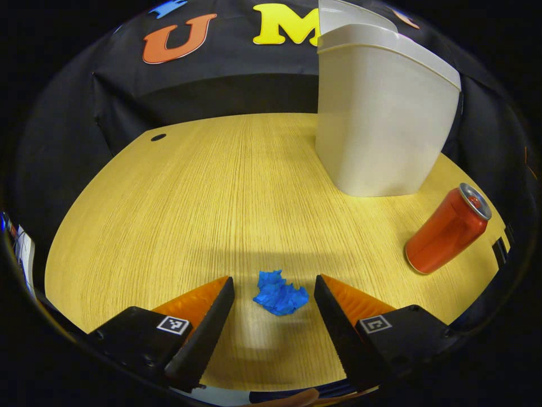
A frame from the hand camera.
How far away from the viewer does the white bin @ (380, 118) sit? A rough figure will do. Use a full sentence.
The z-distance from the camera to the white bin @ (380, 118) is 14 centimetres.
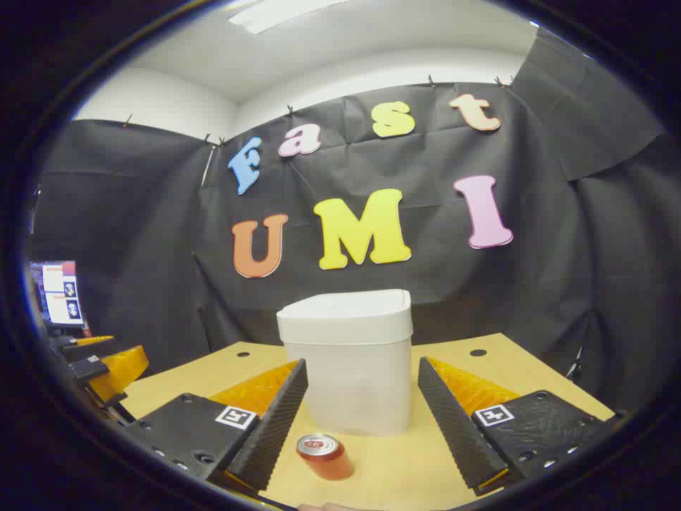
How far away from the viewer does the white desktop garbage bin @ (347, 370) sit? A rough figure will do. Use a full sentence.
The z-distance from the camera to the white desktop garbage bin @ (347, 370) is 27 centimetres.
